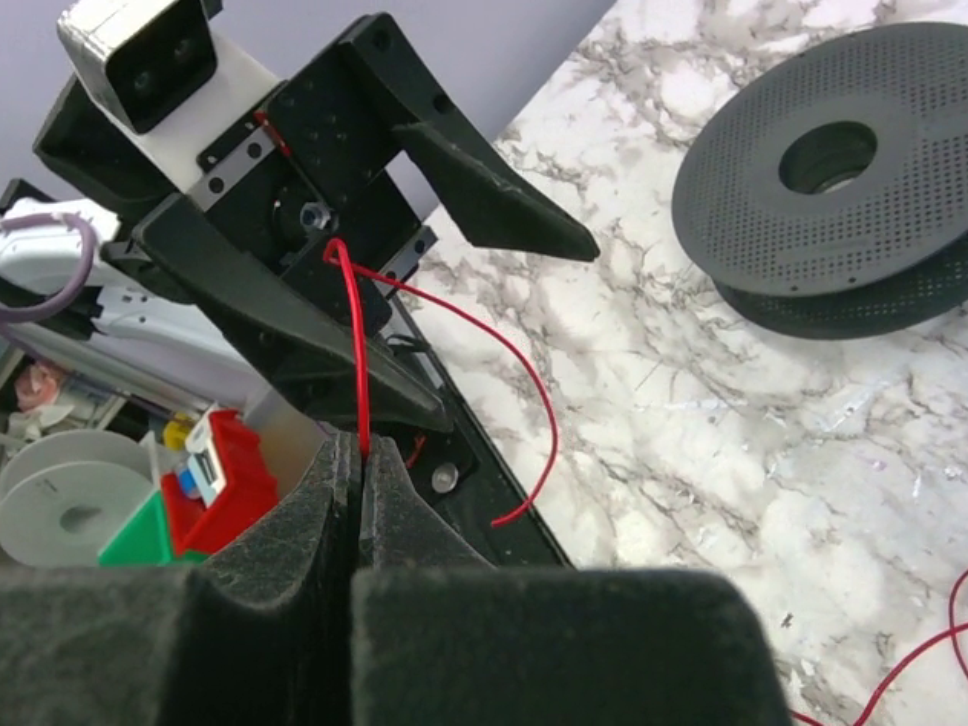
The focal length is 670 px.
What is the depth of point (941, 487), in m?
0.363
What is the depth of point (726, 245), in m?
0.442
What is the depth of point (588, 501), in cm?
51.2
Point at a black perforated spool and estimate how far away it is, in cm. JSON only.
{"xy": [853, 204], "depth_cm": 39.3}
